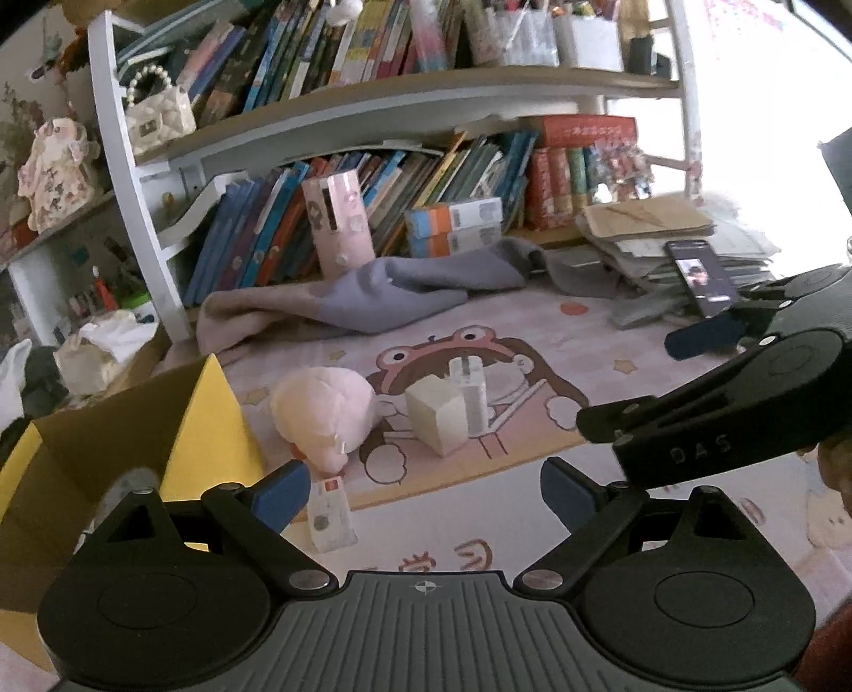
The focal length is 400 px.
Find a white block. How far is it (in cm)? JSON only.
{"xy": [436, 404], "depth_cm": 29.9}
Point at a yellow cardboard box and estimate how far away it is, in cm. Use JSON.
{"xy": [99, 438], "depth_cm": 27.2}
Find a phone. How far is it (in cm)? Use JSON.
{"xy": [711, 289], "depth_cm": 38.8}
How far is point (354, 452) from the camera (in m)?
0.342
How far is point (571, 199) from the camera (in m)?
0.715
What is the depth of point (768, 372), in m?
0.091
